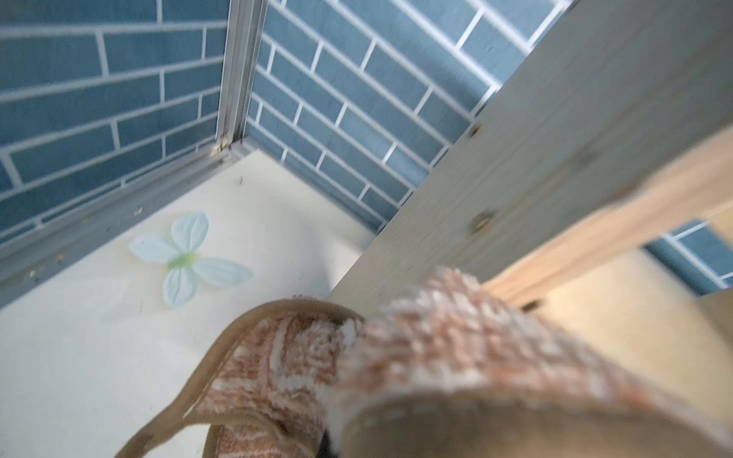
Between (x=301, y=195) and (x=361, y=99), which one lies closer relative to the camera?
(x=361, y=99)

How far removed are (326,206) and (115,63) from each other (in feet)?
0.928

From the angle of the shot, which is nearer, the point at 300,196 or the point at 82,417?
the point at 82,417

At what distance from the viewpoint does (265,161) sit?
427mm

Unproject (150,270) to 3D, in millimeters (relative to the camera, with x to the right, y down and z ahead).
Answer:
(-211, 28, 258)

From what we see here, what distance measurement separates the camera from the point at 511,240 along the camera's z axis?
7.0 centimetres

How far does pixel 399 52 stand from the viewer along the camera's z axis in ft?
1.074

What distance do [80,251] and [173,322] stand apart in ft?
0.383

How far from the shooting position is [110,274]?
0.787 ft

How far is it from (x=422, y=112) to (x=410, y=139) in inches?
1.48

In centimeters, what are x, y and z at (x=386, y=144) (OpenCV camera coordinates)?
(4.2, -13.9, 39.8)

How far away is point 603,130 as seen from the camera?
64 mm

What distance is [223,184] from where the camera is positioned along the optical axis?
362mm

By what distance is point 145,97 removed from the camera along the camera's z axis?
300 mm

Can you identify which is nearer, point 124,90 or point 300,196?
point 124,90

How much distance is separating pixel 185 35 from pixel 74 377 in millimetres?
341

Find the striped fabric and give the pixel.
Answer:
(436,357)

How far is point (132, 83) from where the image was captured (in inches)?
10.93
